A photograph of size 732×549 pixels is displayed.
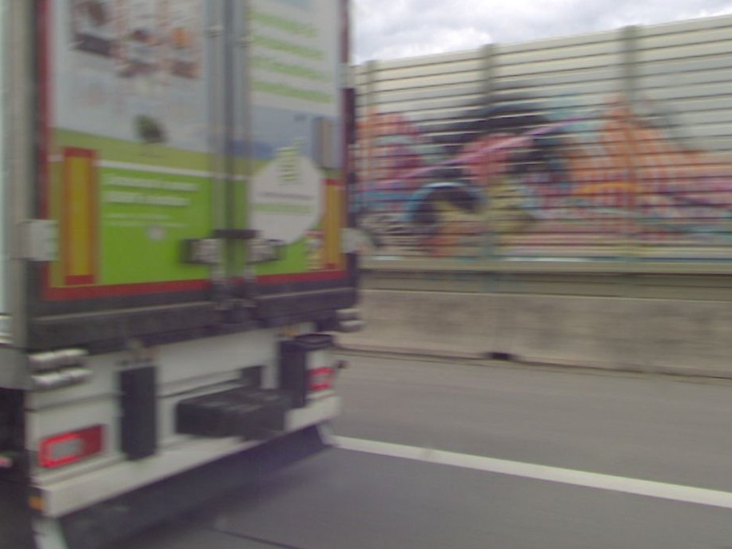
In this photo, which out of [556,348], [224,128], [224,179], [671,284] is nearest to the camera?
[224,179]

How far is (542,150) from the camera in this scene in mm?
11149

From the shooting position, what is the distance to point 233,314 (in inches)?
107

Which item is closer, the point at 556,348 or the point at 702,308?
the point at 702,308

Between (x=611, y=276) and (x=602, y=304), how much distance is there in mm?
1356

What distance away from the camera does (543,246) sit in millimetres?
11128

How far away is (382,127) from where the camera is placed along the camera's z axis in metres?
3.85

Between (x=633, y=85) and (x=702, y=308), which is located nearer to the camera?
(x=702, y=308)

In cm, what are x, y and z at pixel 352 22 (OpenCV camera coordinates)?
(-6, -110, 351)

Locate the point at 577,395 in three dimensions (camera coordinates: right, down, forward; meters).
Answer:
(2.15, 1.18, 8.13)

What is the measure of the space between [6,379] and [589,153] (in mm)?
8042

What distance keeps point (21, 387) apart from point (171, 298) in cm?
324

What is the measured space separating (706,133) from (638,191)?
1062mm

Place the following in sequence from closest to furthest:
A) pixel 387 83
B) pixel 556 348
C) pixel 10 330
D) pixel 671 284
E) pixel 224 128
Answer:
pixel 224 128 < pixel 10 330 < pixel 387 83 < pixel 556 348 < pixel 671 284

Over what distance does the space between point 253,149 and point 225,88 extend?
248 millimetres

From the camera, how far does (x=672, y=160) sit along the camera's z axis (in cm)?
1028

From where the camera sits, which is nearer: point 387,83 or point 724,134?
point 387,83

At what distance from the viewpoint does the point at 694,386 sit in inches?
340

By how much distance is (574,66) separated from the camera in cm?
1088

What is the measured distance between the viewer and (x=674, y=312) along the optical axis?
9046mm

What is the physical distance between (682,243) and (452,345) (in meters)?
3.22

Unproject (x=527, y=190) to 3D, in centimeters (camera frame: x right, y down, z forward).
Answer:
(228, -115, 1122)

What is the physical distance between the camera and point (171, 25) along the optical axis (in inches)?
103
